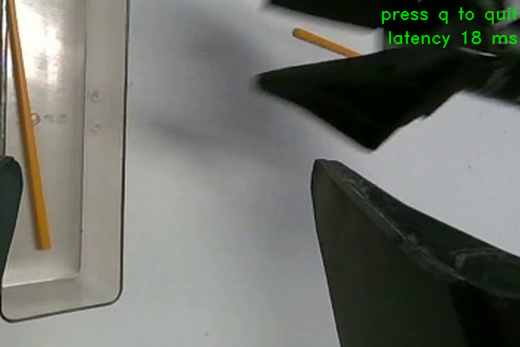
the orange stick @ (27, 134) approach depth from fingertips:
5.8 inches
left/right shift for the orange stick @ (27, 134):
left: 4.0 inches
